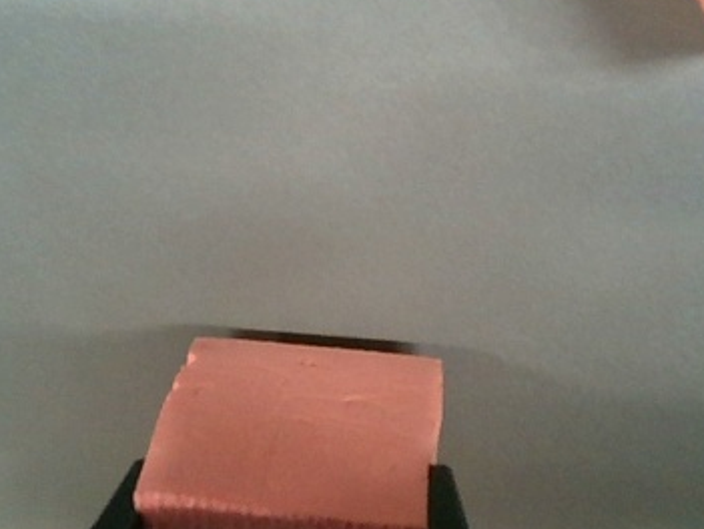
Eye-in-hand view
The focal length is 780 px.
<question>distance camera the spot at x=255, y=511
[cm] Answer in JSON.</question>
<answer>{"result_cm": 13.2}</answer>
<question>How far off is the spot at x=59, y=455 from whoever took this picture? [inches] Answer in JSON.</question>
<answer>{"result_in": 8.5}</answer>
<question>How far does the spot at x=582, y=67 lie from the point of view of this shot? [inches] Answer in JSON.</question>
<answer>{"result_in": 6.8}</answer>
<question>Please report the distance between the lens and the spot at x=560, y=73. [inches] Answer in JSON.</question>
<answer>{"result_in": 6.9}</answer>
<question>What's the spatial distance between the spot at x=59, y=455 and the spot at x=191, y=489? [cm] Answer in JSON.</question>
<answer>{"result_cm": 9.8}</answer>
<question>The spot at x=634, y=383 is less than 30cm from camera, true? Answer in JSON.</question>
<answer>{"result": true}</answer>
